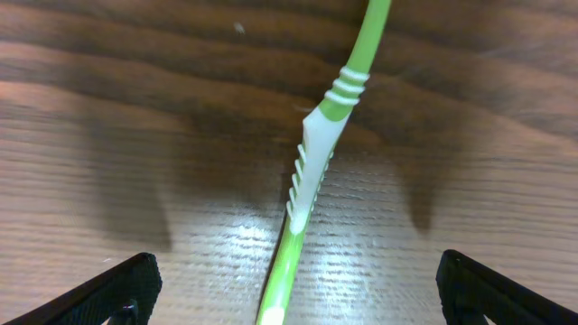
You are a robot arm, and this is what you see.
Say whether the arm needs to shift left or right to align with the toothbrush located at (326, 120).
For alignment with the toothbrush located at (326, 120), the direction of travel is right.

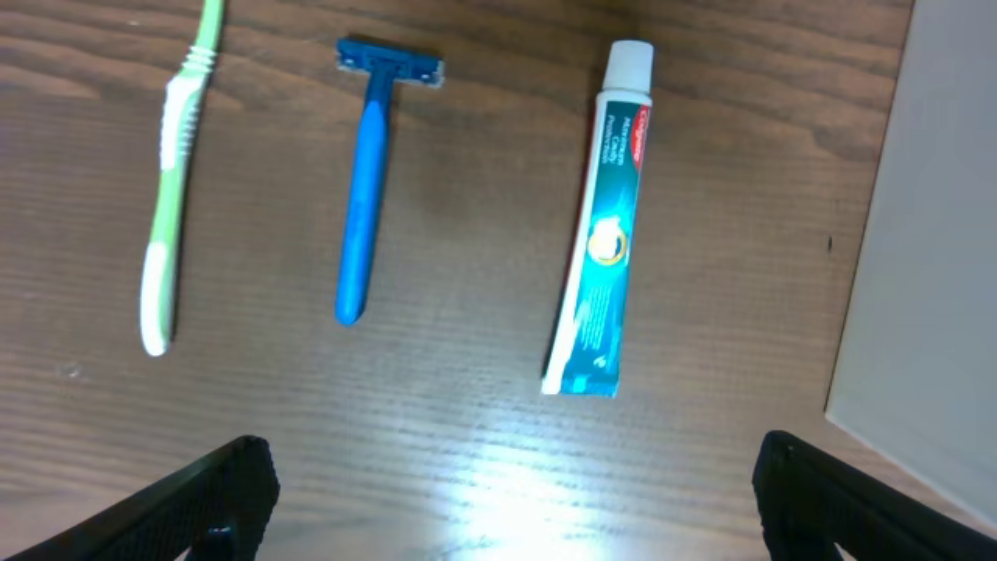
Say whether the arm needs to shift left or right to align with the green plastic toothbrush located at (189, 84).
For alignment with the green plastic toothbrush located at (189, 84), the direction of travel is left.

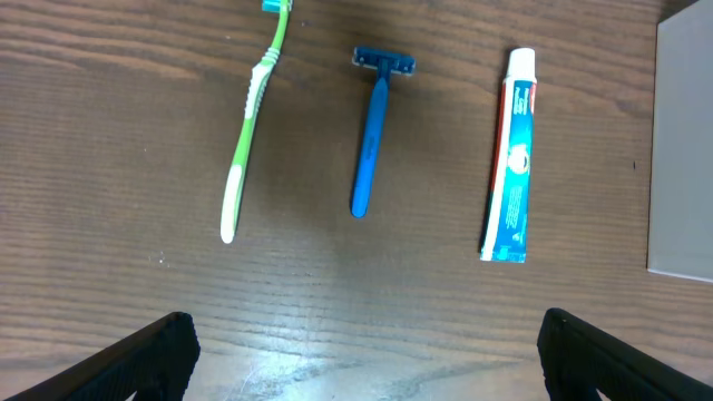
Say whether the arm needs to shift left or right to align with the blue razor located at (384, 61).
For alignment with the blue razor located at (384, 61), the direction of travel is right.

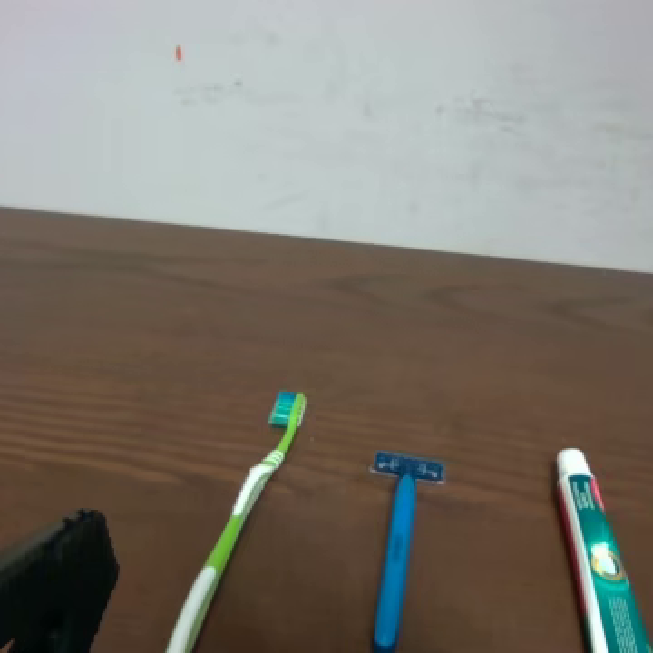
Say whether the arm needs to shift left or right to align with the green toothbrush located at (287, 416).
For alignment with the green toothbrush located at (287, 416), the direction of travel is left.

